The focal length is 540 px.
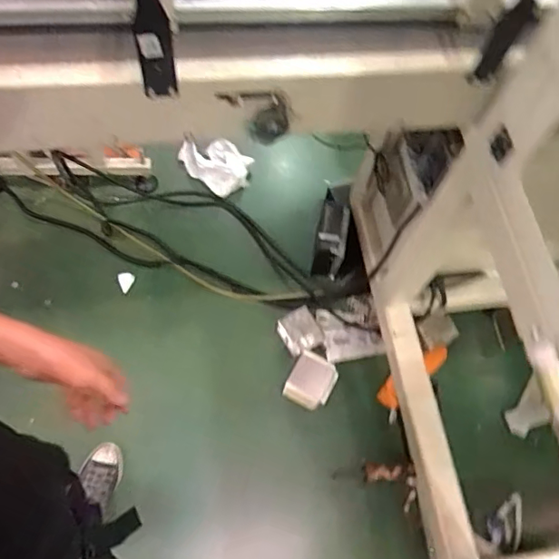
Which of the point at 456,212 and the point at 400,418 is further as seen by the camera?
the point at 400,418

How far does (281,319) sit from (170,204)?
54.9cm

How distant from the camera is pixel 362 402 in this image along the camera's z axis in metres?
1.634

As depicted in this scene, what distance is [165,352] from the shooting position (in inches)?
63.35

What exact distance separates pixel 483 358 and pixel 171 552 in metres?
1.096

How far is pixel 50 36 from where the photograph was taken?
2.481 ft

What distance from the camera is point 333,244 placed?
163.6cm

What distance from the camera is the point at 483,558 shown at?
1.344 metres

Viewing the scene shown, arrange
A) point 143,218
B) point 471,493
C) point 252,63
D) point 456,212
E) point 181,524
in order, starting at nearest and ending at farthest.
point 252,63
point 456,212
point 181,524
point 471,493
point 143,218

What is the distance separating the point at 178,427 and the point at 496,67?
1211 mm

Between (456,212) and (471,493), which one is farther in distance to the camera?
(471,493)

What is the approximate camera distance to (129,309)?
1650 millimetres

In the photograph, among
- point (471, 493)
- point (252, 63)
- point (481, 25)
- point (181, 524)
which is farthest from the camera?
point (471, 493)

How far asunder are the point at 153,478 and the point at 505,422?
3.502 ft

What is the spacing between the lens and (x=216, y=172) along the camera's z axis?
1853mm

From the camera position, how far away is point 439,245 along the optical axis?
1.476 m

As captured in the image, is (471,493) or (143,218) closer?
(471,493)

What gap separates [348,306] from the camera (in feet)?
5.711

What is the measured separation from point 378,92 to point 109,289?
3.613 ft

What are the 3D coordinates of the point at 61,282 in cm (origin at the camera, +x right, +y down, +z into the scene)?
(-66.8, 1.0, 164.3)

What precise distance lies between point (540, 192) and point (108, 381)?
1106 millimetres

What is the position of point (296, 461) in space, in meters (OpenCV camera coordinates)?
(0.050, 0.541, 1.597)

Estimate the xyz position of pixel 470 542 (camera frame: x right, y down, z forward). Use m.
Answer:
(0.472, 0.649, 1.326)
